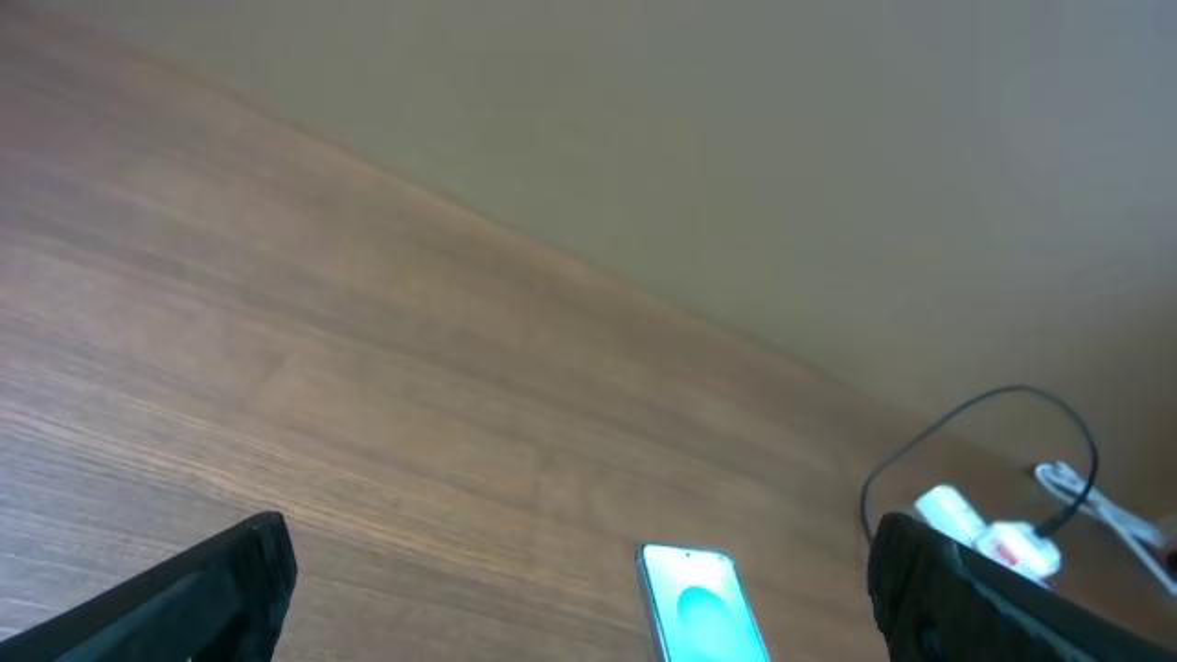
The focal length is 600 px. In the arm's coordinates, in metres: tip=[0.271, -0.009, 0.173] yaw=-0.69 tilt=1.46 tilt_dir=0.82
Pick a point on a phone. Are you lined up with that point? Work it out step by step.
Phone: pixel (696, 600)
Where the gripper would land if it went straight down: below the picture
Gap right in the picture ≈ 0.164 m
Gap up in the picture ≈ 0.139 m
Picture right, in the arm's axes = (cos(yaw), sin(yaw)) = (cos(-0.69), sin(-0.69)) = (0.771, -0.637)
Picture up, in the arm's axes = (-sin(yaw), cos(yaw)) = (0.637, 0.771)
Move = gap right × picture right + gap up × picture up = 0.164 × (0.771, -0.637) + 0.139 × (0.637, 0.771) = (0.215, 0.003) m
Goal = tip + move = (0.271, -0.009) + (0.215, 0.003) = (0.486, -0.006) m
Distance to move = √(0.215² + 0.003²) = 0.215 m
Lined up (within 0.02 m)? 0.215 ≥ 0.02, so no
